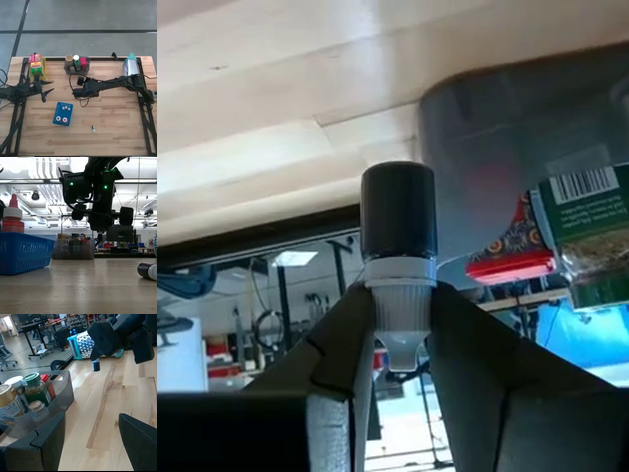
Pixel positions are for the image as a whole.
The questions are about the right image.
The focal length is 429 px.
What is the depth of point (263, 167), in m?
0.253
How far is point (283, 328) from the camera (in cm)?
314.2
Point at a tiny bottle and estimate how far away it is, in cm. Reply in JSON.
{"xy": [399, 211], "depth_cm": 9.9}
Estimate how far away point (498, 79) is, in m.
0.192
